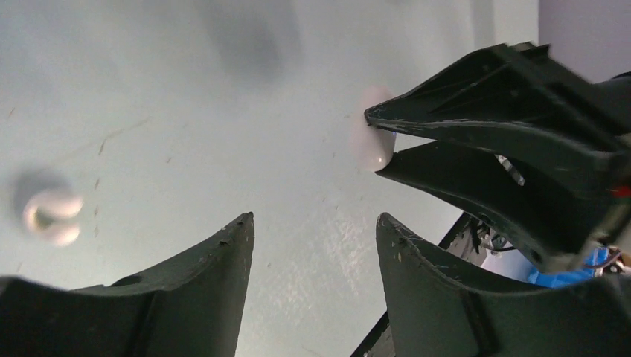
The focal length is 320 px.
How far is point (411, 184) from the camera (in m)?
0.203
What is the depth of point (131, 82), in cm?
17.7
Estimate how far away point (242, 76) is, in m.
0.220
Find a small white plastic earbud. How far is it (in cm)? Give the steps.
Position in the image: (53, 206)
Endpoints: (43, 237), (67, 190)
Size in pixels = √((67 - 43)² + (237 - 190)²) = 53 px
Physical size ≈ 2.6 cm
Distance from the camera = focal length × physical size / size in pixels = 320 × 2.6 / 53 = 15.7 cm
